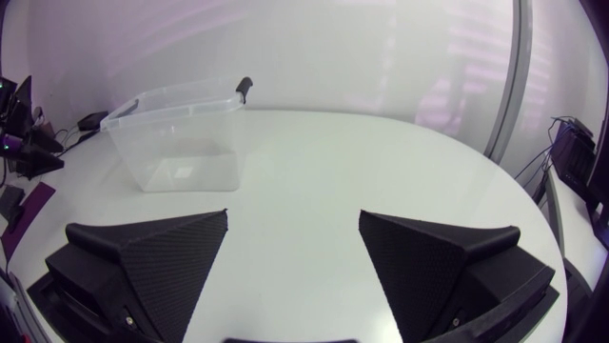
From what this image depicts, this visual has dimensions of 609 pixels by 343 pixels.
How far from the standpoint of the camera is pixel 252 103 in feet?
2.485

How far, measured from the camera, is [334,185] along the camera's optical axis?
406 mm

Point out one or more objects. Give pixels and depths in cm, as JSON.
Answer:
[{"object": "container", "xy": [181, 143], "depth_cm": 32.0}]

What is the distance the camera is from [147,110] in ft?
1.394

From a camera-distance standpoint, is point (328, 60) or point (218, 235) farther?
point (328, 60)

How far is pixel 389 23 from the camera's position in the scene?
0.534 metres

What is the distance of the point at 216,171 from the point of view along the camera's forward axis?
14.57 inches

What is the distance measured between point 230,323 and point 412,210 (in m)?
0.337

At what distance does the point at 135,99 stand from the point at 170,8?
47.7cm

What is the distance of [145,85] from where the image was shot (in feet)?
2.476

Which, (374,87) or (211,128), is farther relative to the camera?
(374,87)

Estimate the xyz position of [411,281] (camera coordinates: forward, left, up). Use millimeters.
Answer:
(61, -42, -43)

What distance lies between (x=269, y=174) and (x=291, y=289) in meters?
0.244

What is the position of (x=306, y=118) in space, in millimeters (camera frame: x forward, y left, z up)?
(679, -35, 133)

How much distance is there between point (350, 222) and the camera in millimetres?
330

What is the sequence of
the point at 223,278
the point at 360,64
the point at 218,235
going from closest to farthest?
the point at 218,235 < the point at 223,278 < the point at 360,64

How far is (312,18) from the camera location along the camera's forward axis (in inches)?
22.34

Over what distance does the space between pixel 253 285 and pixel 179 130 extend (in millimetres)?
250
